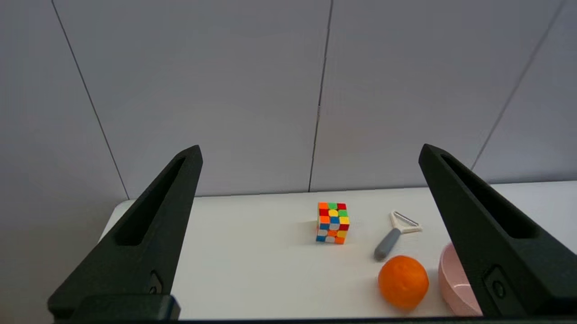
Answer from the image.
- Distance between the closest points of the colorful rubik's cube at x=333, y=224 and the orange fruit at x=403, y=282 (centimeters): 10.0
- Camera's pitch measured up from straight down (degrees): 54
